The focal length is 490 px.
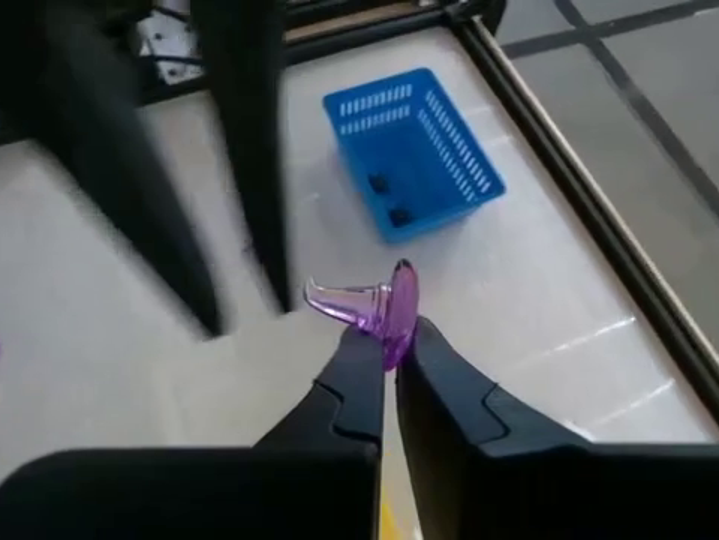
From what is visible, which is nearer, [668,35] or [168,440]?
[168,440]

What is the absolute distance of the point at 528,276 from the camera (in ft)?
1.476

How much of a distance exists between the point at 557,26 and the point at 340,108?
5.665 feet

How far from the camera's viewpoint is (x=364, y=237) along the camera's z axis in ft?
1.489

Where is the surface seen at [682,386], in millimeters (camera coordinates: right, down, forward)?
(278, 100, 418)

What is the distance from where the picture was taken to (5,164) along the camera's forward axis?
0.456 metres

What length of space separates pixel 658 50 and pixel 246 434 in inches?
82.26

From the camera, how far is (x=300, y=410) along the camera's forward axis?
6.7 centimetres

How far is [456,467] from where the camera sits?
0.220 feet

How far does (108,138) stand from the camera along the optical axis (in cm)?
7.7

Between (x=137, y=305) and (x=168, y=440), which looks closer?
(x=168, y=440)

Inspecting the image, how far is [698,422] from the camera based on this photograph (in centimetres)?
40.7

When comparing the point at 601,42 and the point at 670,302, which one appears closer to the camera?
the point at 670,302

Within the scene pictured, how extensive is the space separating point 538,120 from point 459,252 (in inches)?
7.10

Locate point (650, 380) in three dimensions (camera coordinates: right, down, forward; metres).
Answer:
(0.251, 0.095, 0.419)

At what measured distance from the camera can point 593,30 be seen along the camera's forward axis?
1817mm
